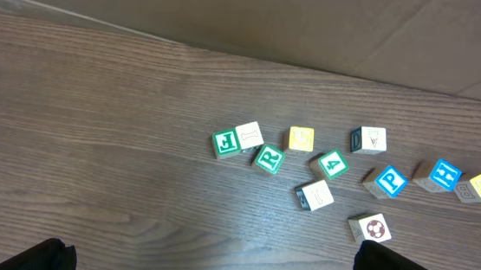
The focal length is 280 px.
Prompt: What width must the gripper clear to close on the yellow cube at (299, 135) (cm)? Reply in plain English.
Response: Approximately 3.5cm.

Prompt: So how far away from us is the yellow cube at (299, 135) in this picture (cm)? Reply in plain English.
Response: It's about 35.6cm away.

